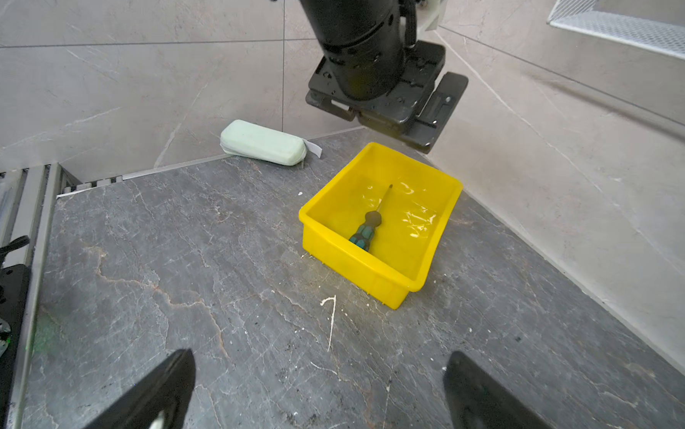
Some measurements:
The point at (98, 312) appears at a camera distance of 29.7 centimeters.
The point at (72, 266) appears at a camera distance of 32.7 centimeters.
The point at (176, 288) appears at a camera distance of 33.0 centimeters.
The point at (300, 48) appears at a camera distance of 55.0 centimeters.
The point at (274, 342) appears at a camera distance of 31.0 centimeters.
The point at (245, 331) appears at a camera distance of 31.2 centimeters.
